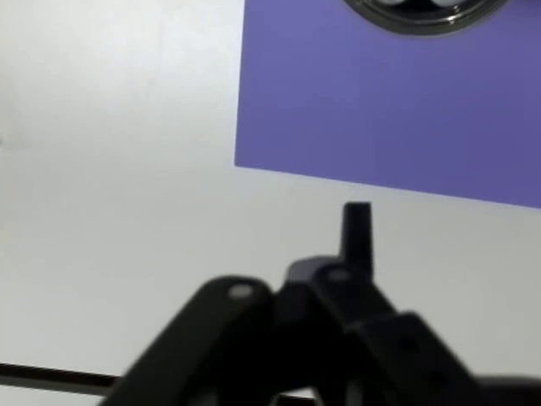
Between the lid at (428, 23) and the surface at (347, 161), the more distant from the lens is the surface at (347, 161).
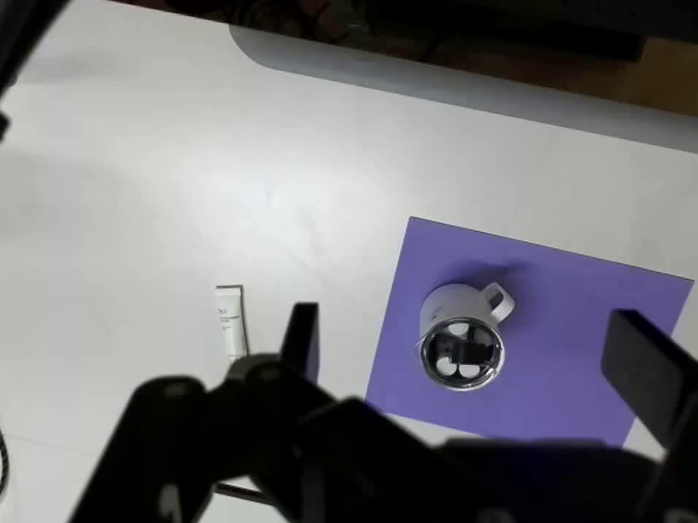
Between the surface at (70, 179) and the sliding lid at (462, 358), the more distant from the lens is the surface at (70, 179).
